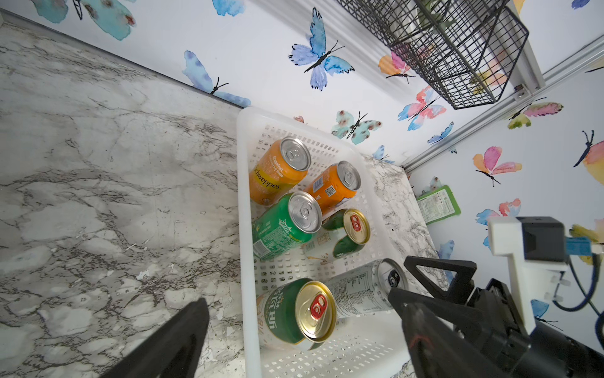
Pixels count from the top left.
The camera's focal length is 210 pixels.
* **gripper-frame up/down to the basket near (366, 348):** Down 0.230 m.
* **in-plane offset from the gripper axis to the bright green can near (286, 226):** Left 0.022 m and down 0.059 m.
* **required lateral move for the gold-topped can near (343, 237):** Right.
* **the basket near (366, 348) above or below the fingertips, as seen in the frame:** Below.
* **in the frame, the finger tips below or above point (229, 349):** Above.
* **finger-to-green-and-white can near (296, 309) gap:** 0.120 m.
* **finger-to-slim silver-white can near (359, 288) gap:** 0.190 m.
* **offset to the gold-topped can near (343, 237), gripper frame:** Right 0.054 m, down 0.099 m and forward 0.178 m.
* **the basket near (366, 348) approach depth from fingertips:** 0.112 m.
